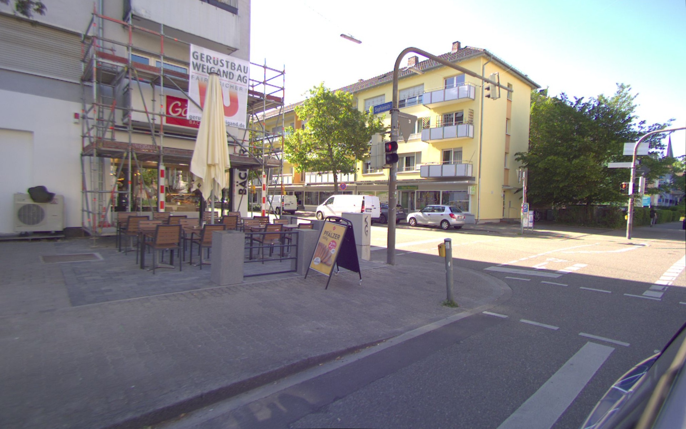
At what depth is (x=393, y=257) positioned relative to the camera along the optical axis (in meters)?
10.2

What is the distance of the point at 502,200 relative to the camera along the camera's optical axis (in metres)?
28.7

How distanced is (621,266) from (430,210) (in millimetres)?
14362

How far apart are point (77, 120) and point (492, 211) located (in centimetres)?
2622

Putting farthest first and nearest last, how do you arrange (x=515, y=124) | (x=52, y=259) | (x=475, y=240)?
(x=515, y=124)
(x=475, y=240)
(x=52, y=259)

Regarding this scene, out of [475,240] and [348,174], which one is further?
[348,174]

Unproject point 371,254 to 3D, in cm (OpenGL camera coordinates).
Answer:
(86, -112, -939)

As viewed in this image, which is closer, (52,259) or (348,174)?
(52,259)

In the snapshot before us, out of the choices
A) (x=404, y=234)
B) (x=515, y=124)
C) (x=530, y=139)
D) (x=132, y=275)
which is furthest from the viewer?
(x=530, y=139)

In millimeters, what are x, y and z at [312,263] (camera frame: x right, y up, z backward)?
(-465, -928, -6459)

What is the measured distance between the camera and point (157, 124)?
10.7 meters

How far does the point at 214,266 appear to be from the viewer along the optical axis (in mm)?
5858

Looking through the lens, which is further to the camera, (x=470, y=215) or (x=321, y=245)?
(x=470, y=215)

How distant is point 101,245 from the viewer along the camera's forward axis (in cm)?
862

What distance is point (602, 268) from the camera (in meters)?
8.62

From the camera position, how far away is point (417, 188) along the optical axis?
98.7 feet

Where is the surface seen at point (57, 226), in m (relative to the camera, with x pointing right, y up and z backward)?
(-7.46, -0.42, -9.43)

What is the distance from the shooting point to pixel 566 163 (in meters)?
25.1

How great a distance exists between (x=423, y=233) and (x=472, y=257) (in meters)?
6.74

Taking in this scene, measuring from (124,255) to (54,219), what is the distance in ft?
11.1

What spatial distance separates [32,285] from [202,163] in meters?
3.83

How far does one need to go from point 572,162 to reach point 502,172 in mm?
5054

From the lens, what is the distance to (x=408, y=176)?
30796 millimetres
